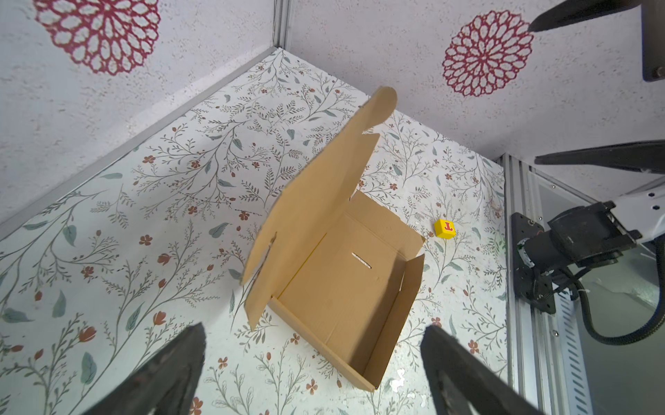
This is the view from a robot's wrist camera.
How far forward of the tool tip is the box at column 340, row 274, along the tool axis?
Answer: 8.7 in
Would you say the box is left or right of the gripper?
Answer: Right
